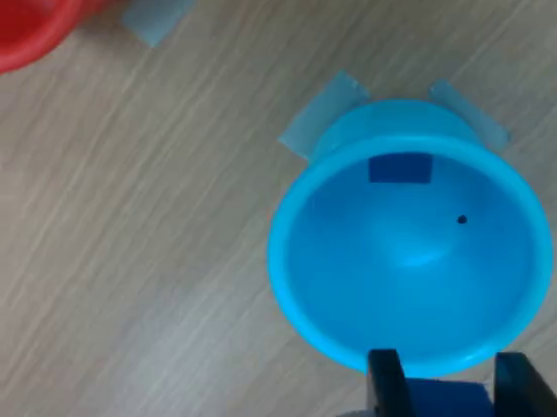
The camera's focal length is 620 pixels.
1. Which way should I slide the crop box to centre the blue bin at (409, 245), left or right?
right
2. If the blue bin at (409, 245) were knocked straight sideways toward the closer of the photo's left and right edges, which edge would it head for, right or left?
right
